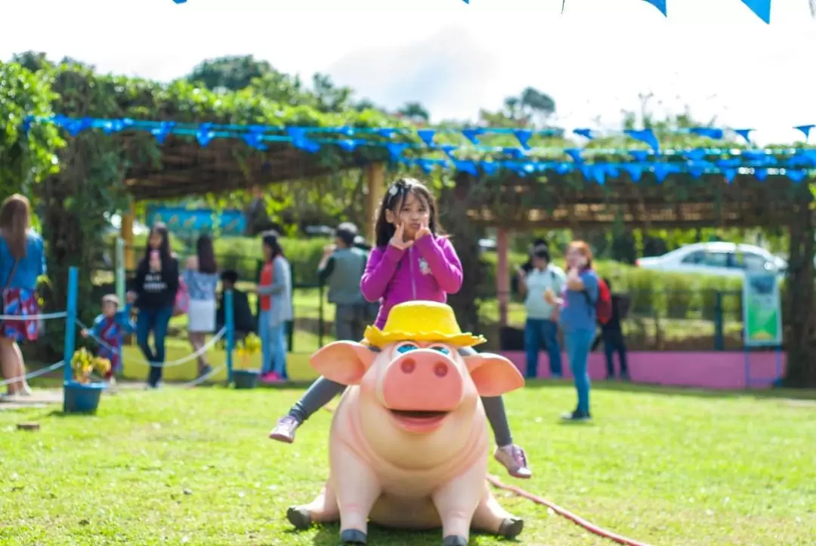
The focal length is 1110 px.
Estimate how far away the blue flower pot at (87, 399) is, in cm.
828.9
